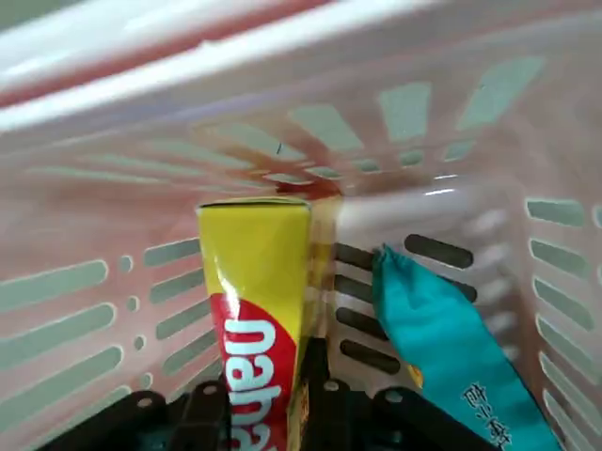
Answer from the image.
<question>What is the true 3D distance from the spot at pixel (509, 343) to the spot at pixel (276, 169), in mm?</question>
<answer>143 mm</answer>
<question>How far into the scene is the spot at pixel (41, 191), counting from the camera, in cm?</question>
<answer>10.1 cm</answer>
